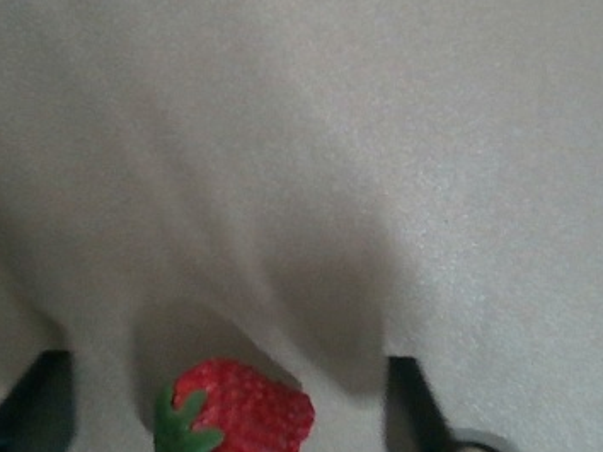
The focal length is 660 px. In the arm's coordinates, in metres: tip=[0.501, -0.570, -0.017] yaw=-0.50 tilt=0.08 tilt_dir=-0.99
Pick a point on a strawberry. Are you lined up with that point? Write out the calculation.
Strawberry: at (234, 427)
Going straight down, the gripper lands at: (229, 403)
Error right in the picture ≈ 0.001 m
Error up in the picture ≈ 0.010 m (as if seen from straight overhead; perspective puts the point's pixel below the landing spot)
Picture right, in the arm's axes = (cos(yaw), sin(yaw)) = (cos(-0.50), sin(-0.50)) = (0.878, -0.479)
Picture up, in the arm's axes = (-sin(yaw), cos(yaw)) = (0.479, 0.878)
Move = error right · picture right + error up · picture up = 0.001 · (0.878, -0.479) + 0.010 · (0.479, 0.878) = (0.006, 0.008) m
Target = tip + move = (0.501, -0.570) + (0.006, 0.008) = (0.507, -0.562) m
Length of the move = √(0.006² + 0.008²) = 0.010 m
Lined up (within 0.02 m)? 0.010 < 0.02, so yes
